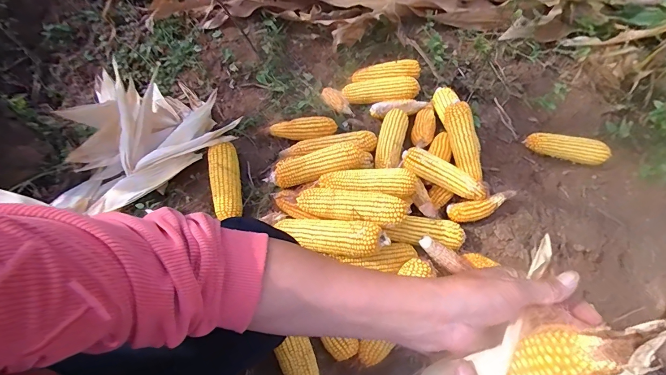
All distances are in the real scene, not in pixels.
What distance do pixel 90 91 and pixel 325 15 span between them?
72.3 centimetres

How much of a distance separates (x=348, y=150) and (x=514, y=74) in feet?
2.042

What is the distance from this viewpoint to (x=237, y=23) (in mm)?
1018

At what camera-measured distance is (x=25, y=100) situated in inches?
40.59

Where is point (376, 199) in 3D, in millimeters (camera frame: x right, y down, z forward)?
(82, 23, 673)

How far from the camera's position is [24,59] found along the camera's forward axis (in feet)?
3.534

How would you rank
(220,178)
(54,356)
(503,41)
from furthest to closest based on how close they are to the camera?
1. (503,41)
2. (220,178)
3. (54,356)

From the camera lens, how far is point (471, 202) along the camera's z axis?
782mm

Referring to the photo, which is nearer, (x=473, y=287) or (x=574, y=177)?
(x=473, y=287)

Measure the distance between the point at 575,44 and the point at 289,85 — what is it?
84.9 centimetres

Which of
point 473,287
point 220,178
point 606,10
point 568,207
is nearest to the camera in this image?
point 473,287

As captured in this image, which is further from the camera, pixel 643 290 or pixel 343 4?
pixel 343 4

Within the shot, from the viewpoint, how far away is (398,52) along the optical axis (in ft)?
3.368

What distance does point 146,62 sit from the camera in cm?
102.5

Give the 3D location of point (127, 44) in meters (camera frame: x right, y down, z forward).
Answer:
(-0.601, -0.416, 1.041)

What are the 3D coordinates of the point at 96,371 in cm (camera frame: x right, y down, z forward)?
(-22.2, 17.2, 33.4)

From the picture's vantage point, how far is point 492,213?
80.7 centimetres

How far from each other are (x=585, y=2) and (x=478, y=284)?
1279 mm

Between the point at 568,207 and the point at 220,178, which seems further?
the point at 568,207

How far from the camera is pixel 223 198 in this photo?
2.439 feet

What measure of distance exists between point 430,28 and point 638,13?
2.438ft

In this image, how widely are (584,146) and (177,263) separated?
1.031 metres

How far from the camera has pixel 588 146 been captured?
930mm
